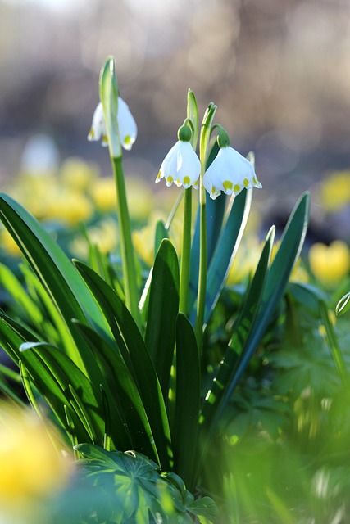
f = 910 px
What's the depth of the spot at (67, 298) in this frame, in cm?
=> 47.5 cm
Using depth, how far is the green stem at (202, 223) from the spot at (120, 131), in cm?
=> 7.1 cm
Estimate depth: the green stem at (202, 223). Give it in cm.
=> 46.3 cm
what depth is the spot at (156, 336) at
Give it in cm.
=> 48.1 cm
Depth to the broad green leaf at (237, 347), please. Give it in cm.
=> 49.6 cm
